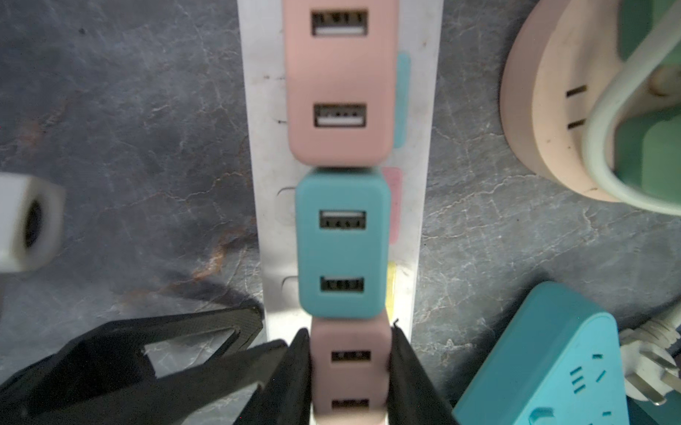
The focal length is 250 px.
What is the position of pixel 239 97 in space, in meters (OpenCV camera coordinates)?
(-0.053, -0.056, 0.129)

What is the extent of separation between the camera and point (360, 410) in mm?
83

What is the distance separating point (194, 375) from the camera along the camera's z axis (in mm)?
91

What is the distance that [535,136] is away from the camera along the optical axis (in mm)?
105

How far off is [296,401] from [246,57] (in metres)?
0.11

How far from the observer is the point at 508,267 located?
15.5 centimetres

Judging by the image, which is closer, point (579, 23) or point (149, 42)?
point (579, 23)

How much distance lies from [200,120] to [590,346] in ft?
0.77

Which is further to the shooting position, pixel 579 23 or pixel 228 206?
pixel 228 206

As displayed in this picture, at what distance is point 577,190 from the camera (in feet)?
0.37

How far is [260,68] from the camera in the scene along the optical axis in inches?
3.91

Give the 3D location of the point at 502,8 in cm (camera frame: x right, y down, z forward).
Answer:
(7.9, -9.3, 11.6)

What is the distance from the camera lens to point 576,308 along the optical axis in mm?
133

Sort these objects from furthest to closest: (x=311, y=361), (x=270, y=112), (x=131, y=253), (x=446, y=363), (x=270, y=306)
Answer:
1. (x=446, y=363)
2. (x=131, y=253)
3. (x=270, y=306)
4. (x=270, y=112)
5. (x=311, y=361)

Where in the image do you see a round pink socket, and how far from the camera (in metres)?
(546, 115), 0.102 metres

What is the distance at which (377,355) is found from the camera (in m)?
0.08

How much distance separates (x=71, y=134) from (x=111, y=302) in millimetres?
97

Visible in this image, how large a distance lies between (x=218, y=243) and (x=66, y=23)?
0.12 meters
